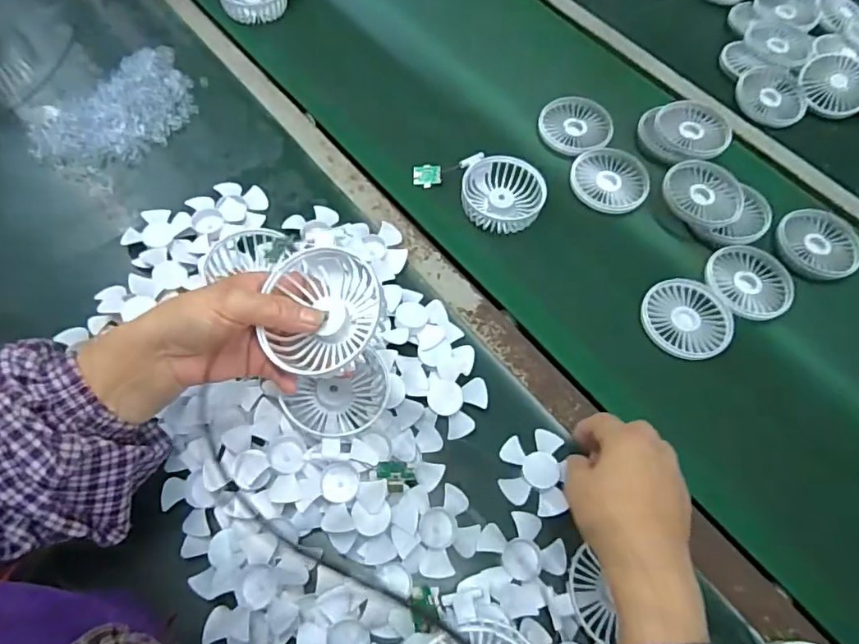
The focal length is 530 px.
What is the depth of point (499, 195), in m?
0.56
